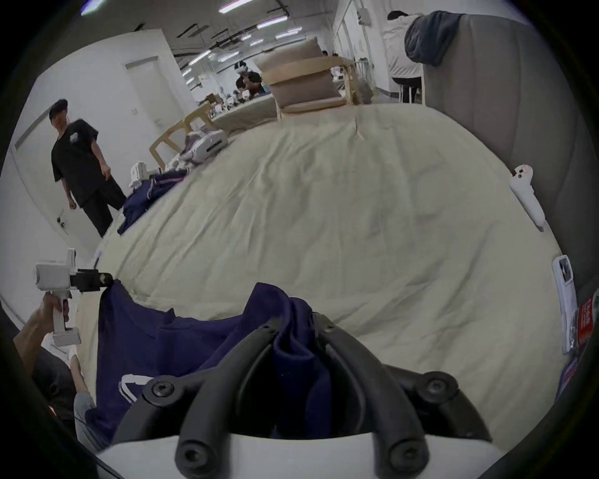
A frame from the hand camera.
point column 254, row 178 camera depth (cm) = 35
range to point column 164, row 167 (cm) = 112
point column 398, row 324 depth (cm) = 13
Distance (point column 398, row 324, point column 254, row 178) (cm) = 35
direct distance point column 313, row 213–point column 176, row 280 (cm) = 24
straight-line distance point column 429, row 114 to point column 418, row 275 (cm) = 60
point column 418, row 275 depth value (cm) = 15
point column 429, row 114 depth value (cm) = 39
